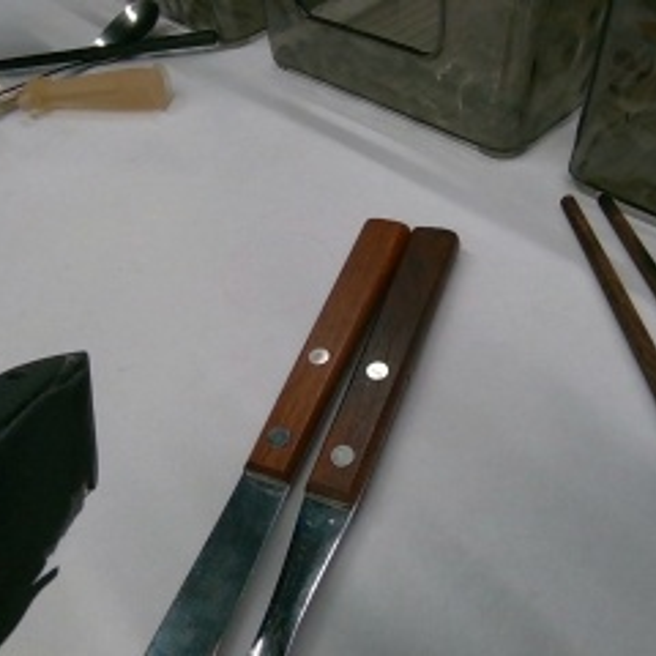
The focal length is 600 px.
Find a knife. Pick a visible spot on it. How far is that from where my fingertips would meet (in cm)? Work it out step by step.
Where the fingertips would meet: pixel (363, 362), depth ≈ 11.2 cm
Knife: pixel (198, 616), depth ≈ 12.9 cm
Ahead = object depth - fingertip depth = 12.9 - 11.2 = 1.7 cm
Right of the fingertips ≈ -3.5 cm
Down from the fingertips ≈ 5.6 cm
Distance = √(ahead² + right² + down²) = √(1.7² + (-3.5)² + 5.6²) = 6.8 cm
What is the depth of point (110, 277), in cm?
21.6
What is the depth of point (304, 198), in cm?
22.9
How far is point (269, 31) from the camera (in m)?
0.291
